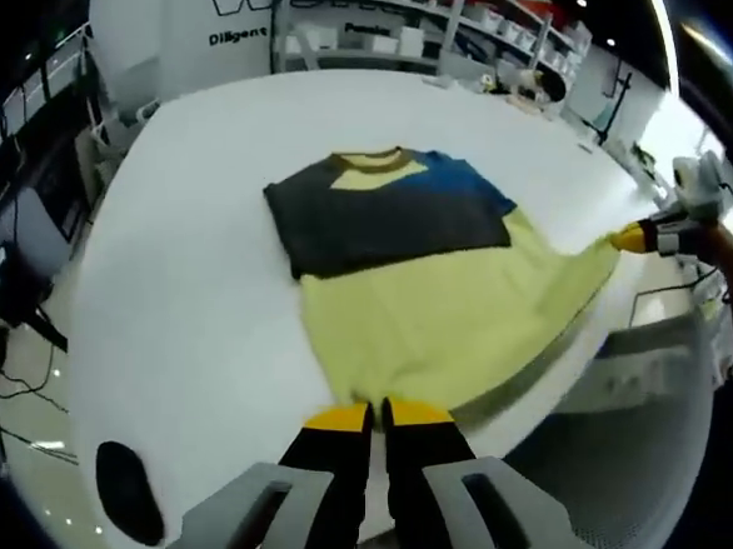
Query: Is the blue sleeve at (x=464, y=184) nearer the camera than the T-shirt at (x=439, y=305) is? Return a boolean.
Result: False
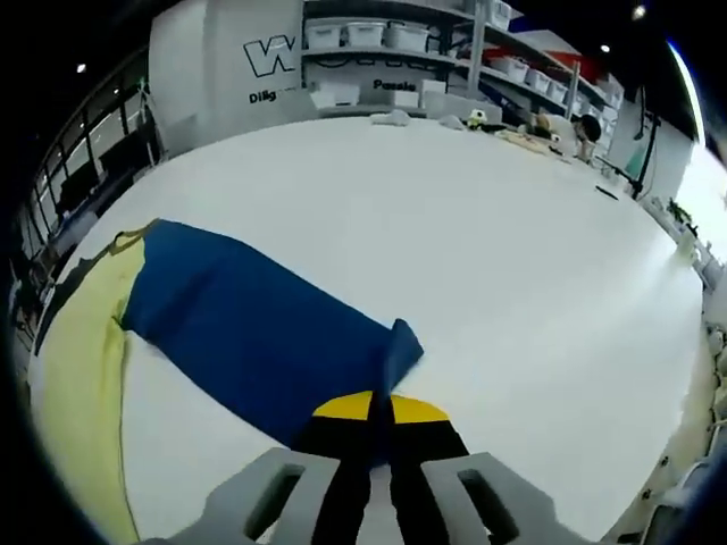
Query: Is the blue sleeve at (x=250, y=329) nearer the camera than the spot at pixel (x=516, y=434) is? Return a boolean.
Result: False
